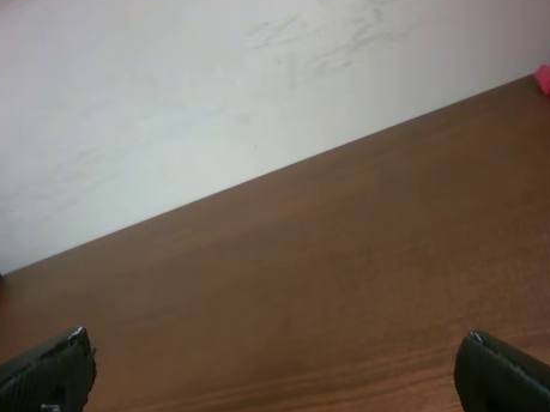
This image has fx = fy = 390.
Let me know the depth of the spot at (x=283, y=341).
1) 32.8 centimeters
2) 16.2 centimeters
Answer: 1
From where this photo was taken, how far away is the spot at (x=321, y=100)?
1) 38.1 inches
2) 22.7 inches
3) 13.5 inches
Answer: 2
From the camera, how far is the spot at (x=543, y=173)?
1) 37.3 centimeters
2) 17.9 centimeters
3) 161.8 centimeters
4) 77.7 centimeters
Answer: 1
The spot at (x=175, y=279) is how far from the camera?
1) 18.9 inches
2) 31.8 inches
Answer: 1
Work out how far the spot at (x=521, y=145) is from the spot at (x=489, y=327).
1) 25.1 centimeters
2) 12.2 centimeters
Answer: 1
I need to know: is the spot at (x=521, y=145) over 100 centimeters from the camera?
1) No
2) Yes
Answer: 1
